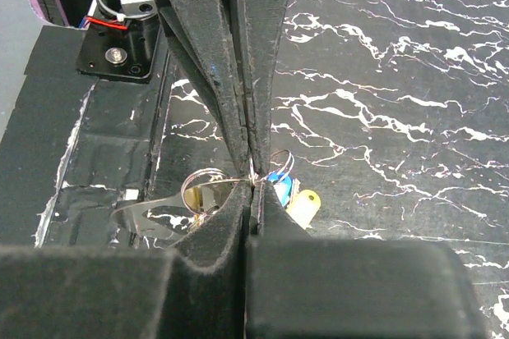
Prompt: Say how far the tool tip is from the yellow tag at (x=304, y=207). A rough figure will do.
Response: 18 cm

